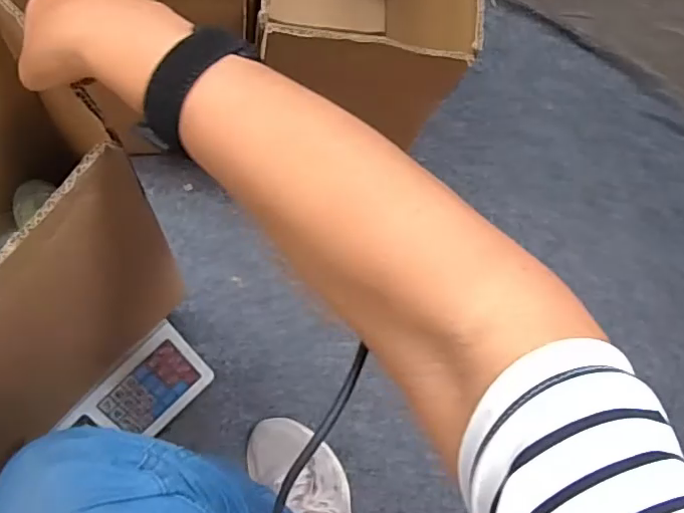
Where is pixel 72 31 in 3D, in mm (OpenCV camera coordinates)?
(-126, -107, 258)

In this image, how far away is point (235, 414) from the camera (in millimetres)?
711

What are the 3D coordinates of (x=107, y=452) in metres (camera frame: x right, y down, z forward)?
(-0.136, 0.111, 0.325)

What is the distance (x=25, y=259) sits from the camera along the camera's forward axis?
0.984ft

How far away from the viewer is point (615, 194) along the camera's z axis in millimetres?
855

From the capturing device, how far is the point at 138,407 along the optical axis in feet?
2.107

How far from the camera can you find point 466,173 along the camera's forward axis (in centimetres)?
82.6

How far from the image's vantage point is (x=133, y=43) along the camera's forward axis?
24.7 centimetres

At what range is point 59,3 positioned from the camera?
0.276 meters

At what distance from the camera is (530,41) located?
898mm

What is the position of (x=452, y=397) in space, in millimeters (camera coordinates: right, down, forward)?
(38, 48, 207)

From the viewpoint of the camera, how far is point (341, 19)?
85.8 centimetres
